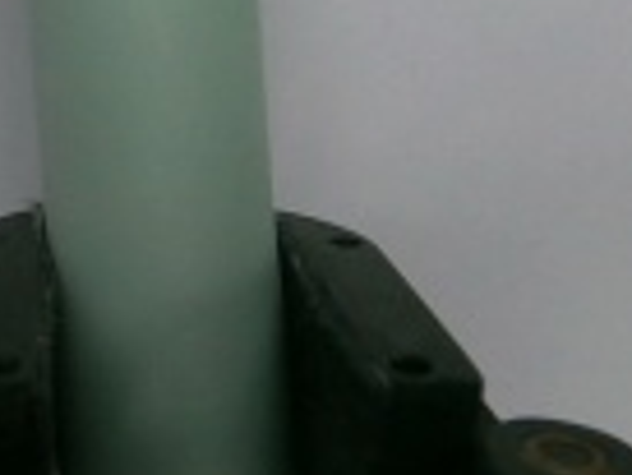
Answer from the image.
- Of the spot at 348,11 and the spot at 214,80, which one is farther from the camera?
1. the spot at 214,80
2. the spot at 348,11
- 2
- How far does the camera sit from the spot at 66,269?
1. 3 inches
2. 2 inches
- 1
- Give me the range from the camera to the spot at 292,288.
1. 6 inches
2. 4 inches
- 2
